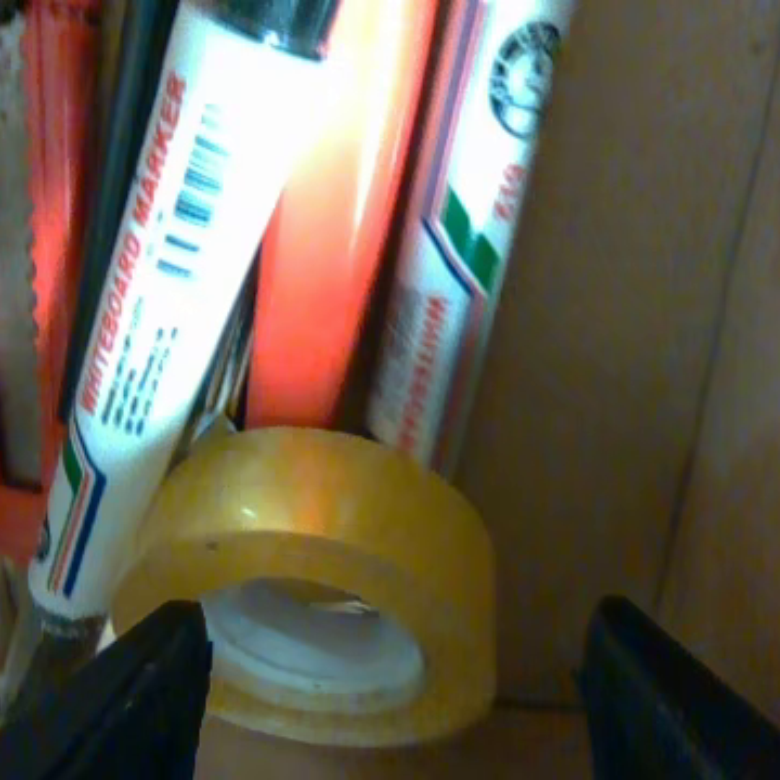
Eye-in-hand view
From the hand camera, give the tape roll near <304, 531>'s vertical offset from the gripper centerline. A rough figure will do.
Around 17 millimeters up, I think.
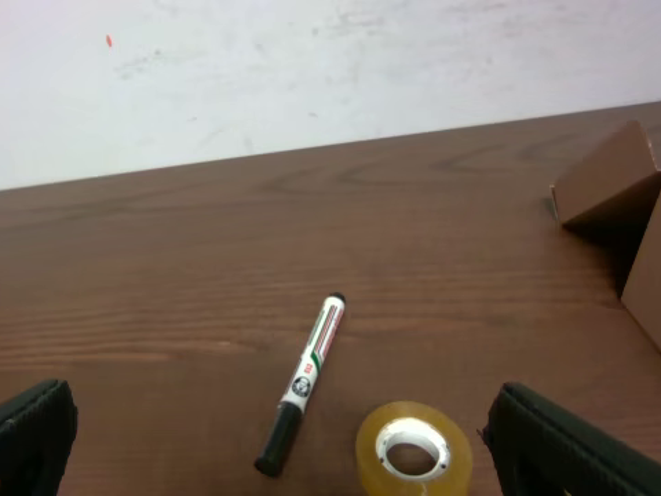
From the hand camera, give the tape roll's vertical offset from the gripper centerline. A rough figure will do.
Around 111 millimeters down, I think.
